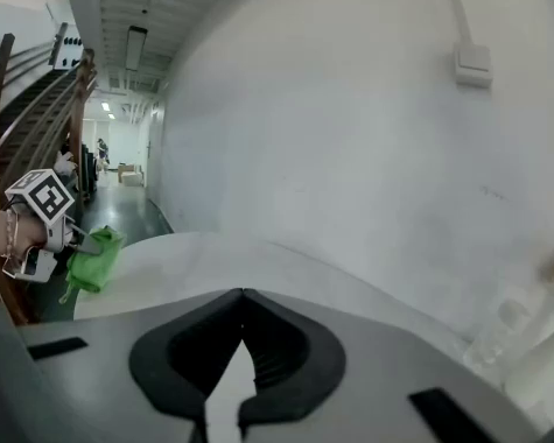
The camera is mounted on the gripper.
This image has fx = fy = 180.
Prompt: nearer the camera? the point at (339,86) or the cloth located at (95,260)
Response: cloth located at (95,260)

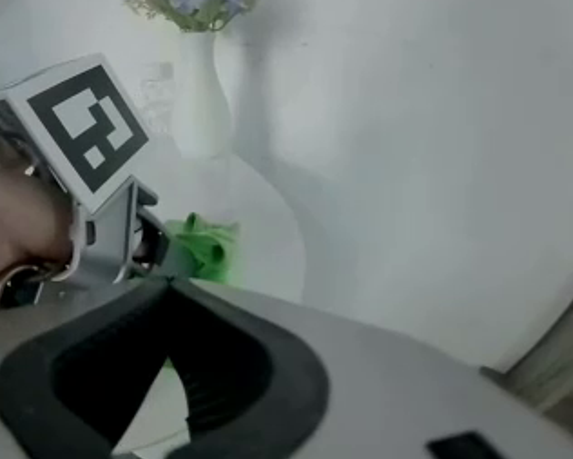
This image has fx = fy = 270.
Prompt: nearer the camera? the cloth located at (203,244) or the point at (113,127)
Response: point at (113,127)

